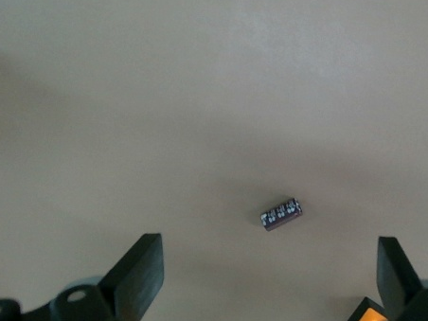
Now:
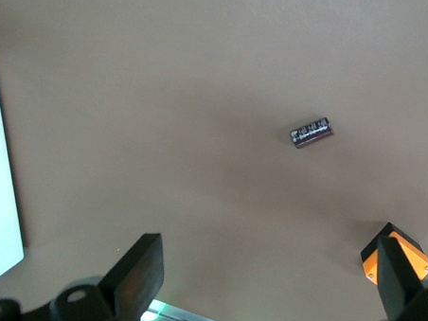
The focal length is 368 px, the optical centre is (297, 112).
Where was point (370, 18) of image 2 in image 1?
[329, 101]
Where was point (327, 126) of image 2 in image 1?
[294, 207]
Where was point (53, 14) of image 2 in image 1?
[23, 115]
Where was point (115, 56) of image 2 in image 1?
[86, 151]
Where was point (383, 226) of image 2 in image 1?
[360, 302]
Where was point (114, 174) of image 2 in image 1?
[86, 268]
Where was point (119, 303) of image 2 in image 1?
on the gripper
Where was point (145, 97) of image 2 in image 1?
[116, 189]
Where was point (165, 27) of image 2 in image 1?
[133, 121]
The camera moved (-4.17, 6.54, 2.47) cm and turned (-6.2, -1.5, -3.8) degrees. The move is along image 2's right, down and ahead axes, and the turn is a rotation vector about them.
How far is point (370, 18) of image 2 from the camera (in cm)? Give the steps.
In image 1: (329, 101)
Lens distortion: small
With the camera's turn undone = (329, 101) rotated by (6.2, 1.5, 3.8) degrees = (341, 63)
Parallax in y = 63 − 18 = 45 px
Pixels from centre = 63 − 112 = -49 px
Depth = (focal length × move down − pixels from centre × move ahead) / parallax = (368 × 6.54 − (-49) × 2.47) / 45 = (2406.72 − (-121.03)) / 45 = 2527.75 / 45 = 56.2 cm
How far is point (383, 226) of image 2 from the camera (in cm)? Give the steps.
In image 1: (360, 302)
Lens distortion: small
With the camera's turn undone = (360, 302) rotated by (6.2, 1.5, 3.8) degrees = (356, 259)
Parallax in y = 259 − 226 = 33 px
Pixels from centre = 259 − 112 = 147 px
Depth = (focal length × move down − pixels from centre × move ahead) / parallax = (368 × 6.54 − 147 × 2.47) / 33 = (2406.72 − 363.09) / 33 = 2043.63 / 33 = 61.9 cm
